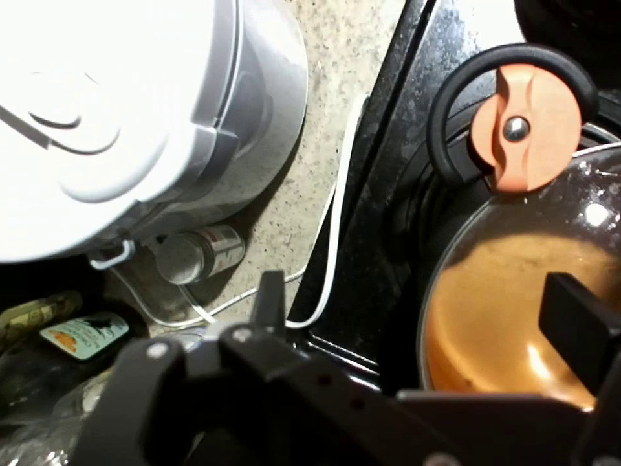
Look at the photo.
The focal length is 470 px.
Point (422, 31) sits 38.8 centimeters from the camera.
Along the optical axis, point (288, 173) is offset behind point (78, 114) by 24.7 centimeters.
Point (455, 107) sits 39.0 centimeters from the camera.
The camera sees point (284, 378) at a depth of 9.2 centimeters.
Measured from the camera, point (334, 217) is 37.2 centimeters away.
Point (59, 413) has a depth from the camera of 34.5 centimeters.
